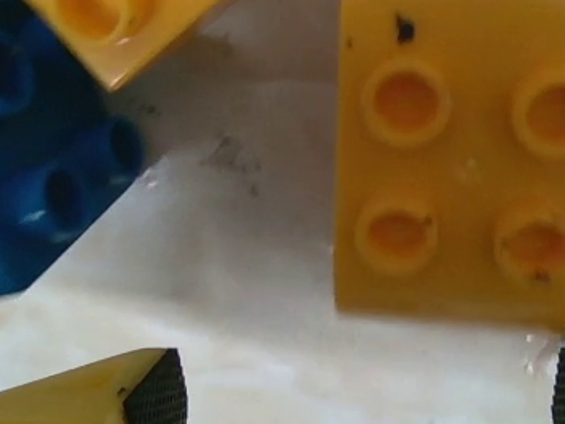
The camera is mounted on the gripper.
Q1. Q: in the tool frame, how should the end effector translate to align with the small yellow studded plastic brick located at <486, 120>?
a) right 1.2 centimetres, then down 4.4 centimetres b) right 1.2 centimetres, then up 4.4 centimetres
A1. b

